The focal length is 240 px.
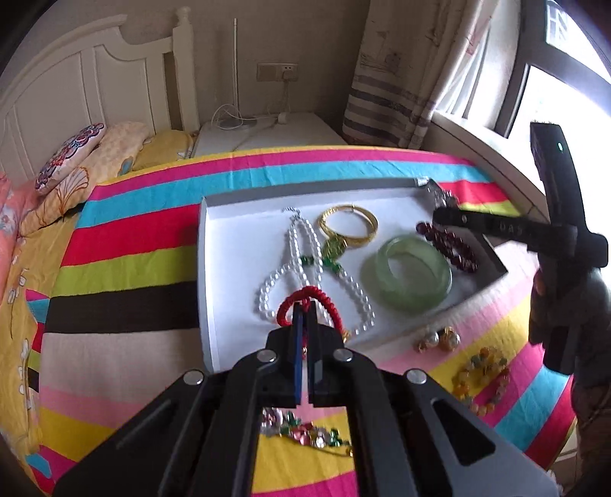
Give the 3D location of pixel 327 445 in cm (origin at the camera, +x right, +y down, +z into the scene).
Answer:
(1.5, 12.7, 11.5)

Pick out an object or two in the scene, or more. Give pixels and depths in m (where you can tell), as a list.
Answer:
- gold bangle [349,226]
- multicolour bead bracelet [481,379]
- jade bangle [412,277]
- pearl earrings [452,340]: 0.159 m
- dark red bead bracelet [447,245]
- striped bedspread [126,268]: 0.191 m

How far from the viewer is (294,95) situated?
893 millimetres

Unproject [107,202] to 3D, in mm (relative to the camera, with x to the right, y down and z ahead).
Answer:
(-296, -74, 255)

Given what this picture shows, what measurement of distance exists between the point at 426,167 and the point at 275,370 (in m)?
0.43

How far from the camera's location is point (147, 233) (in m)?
0.22

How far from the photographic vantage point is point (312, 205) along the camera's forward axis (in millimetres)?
258

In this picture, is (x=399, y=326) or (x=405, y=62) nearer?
(x=399, y=326)

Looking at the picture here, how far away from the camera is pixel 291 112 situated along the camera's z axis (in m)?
0.95

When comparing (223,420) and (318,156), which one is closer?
(223,420)

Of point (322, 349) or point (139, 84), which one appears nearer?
point (322, 349)

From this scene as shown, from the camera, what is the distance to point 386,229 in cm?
24.8

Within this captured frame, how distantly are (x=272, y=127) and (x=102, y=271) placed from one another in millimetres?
798

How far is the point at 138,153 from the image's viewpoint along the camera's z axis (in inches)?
25.90

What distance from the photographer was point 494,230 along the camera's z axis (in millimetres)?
130

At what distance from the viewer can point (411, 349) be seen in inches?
6.47

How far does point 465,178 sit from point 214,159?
470 millimetres

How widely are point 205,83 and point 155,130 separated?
0.970 feet
